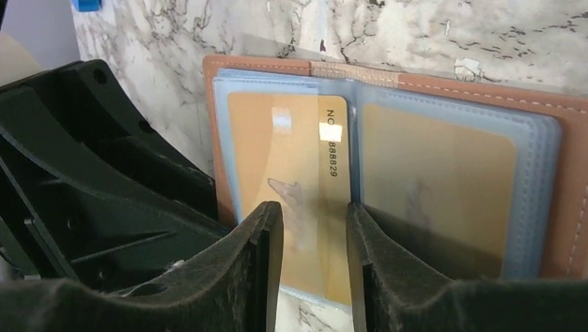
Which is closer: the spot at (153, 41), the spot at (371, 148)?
spot at (371, 148)

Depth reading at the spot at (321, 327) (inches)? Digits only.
8.0

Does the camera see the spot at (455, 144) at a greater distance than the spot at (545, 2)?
Yep

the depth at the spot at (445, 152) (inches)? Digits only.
4.4

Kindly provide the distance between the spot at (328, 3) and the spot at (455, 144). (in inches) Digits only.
2.8

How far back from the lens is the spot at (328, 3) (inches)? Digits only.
5.7

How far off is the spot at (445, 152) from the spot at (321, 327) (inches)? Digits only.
5.0

